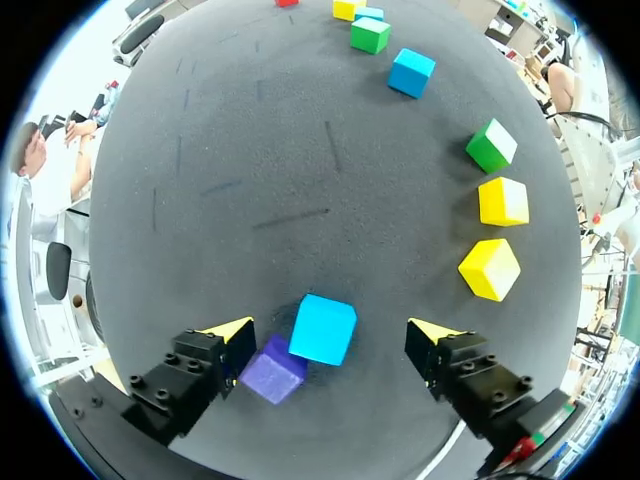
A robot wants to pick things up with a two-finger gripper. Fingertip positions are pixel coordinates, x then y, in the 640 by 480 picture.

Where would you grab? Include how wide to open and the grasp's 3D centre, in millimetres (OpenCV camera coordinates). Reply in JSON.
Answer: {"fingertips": [[282, 311], [364, 333]], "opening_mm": 53, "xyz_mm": [-4, 49, 125]}

